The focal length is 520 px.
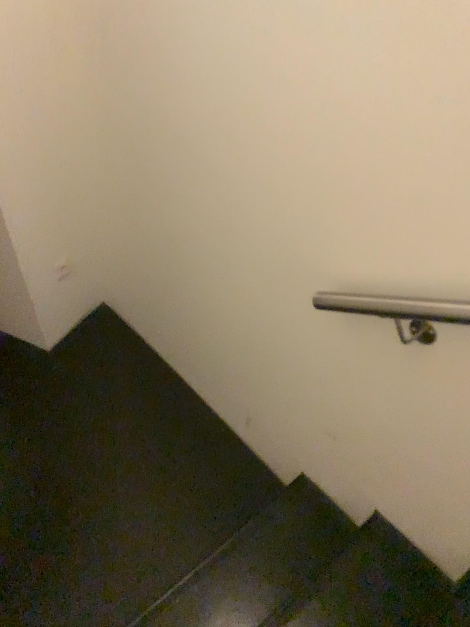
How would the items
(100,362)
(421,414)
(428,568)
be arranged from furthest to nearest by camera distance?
(100,362) → (428,568) → (421,414)

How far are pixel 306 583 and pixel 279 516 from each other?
10.8 inches

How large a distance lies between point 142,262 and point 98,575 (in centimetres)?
111

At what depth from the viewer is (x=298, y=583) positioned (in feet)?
4.84

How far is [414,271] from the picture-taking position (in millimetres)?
1011

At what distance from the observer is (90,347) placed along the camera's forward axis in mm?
2398

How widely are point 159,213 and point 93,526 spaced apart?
1.11 metres

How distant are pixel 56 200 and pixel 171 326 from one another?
676mm

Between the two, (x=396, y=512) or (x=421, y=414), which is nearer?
(x=421, y=414)

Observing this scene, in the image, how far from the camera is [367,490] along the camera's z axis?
1501mm

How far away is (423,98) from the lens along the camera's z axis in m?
0.84

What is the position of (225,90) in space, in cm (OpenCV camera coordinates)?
(-2, -50, 120)

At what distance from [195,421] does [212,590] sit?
724 millimetres

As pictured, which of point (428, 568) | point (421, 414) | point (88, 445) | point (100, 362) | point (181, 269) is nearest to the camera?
point (421, 414)

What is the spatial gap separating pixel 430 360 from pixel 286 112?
60cm

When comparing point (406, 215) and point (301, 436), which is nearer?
point (406, 215)

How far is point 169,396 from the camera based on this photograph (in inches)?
87.0

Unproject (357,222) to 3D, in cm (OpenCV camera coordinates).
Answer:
(26, -17, 107)

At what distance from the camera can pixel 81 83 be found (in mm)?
1731

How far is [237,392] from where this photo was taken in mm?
1869

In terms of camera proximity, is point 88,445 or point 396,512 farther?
point 88,445

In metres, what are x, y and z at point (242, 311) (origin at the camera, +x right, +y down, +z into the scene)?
(0.03, 0.01, 1.59)

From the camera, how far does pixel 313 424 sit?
1574 millimetres
